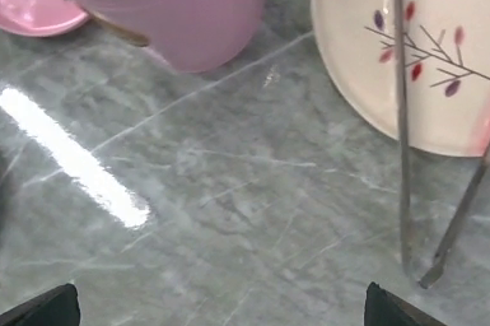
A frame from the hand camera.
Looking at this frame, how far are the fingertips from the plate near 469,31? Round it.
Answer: 29 centimeters
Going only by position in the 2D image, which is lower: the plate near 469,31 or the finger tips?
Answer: the finger tips
